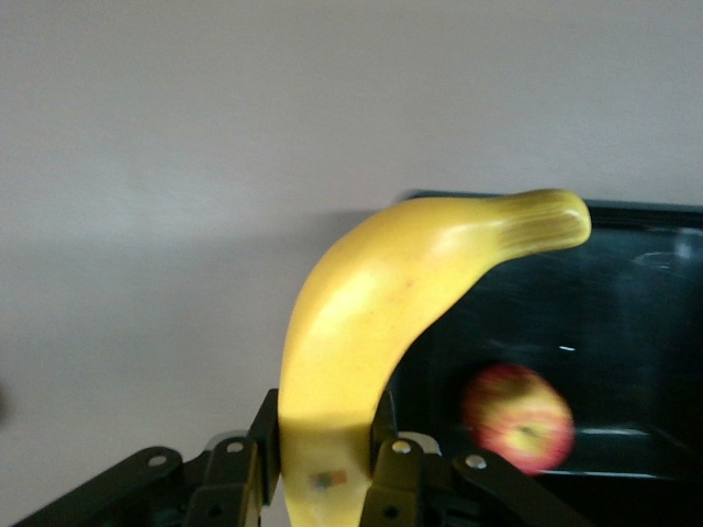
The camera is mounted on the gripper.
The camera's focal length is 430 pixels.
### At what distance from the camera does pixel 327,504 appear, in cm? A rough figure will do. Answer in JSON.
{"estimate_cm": 14}

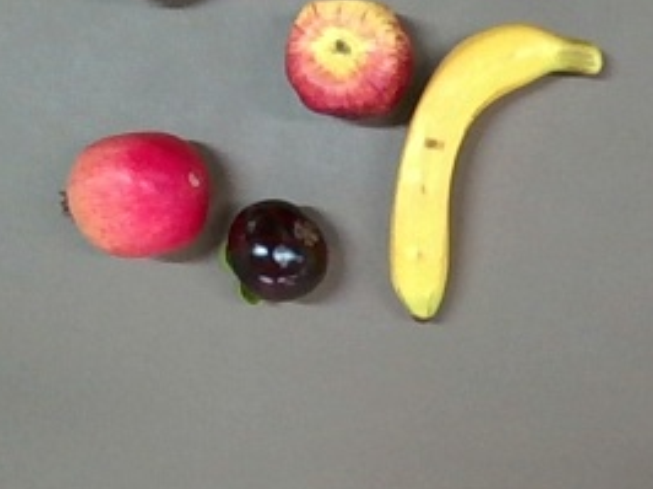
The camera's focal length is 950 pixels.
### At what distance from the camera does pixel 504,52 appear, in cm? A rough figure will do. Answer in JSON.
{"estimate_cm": 55}

